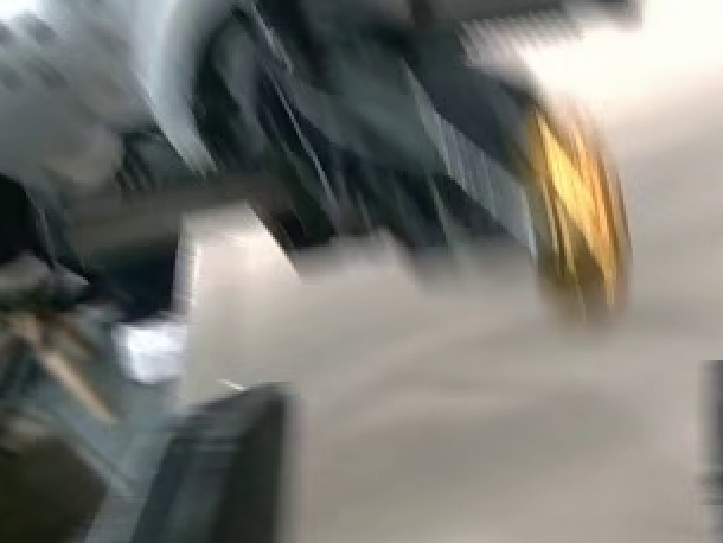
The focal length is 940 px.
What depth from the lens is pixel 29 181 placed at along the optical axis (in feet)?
0.979

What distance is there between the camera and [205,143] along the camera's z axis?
189 mm

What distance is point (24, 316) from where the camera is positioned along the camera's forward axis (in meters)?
0.351

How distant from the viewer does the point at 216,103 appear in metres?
0.183

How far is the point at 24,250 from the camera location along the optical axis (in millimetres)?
329

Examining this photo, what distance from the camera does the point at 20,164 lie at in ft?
0.951

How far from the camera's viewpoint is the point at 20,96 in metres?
0.268

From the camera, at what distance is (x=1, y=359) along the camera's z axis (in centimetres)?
36.2
